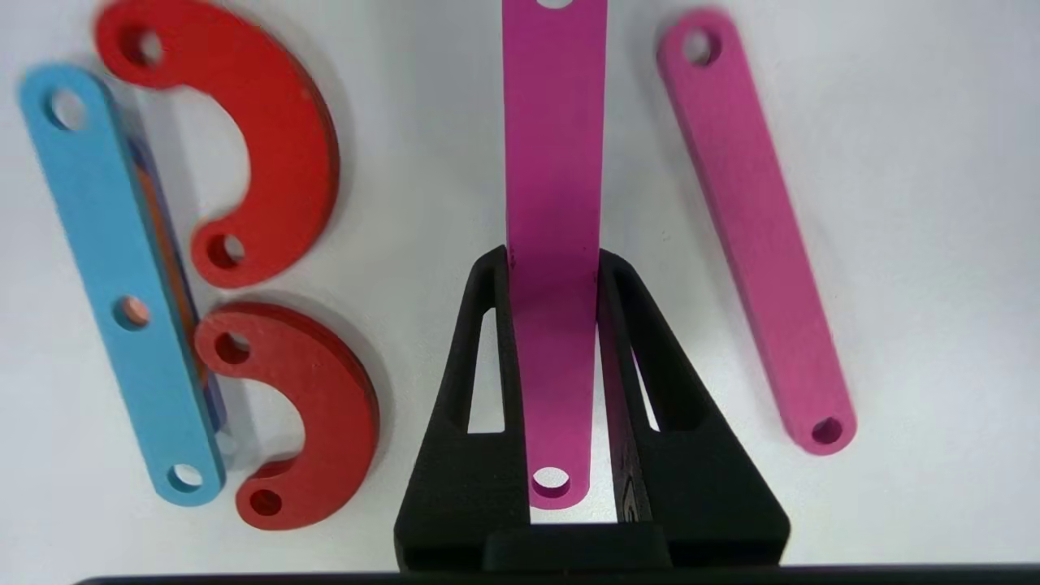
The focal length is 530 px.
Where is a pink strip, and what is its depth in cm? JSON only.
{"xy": [554, 202], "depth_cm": 11.1}
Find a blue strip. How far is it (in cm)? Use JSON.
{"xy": [113, 275], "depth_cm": 13.3}
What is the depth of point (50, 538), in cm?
17.2
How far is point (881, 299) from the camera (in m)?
0.146
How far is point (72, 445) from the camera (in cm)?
16.2
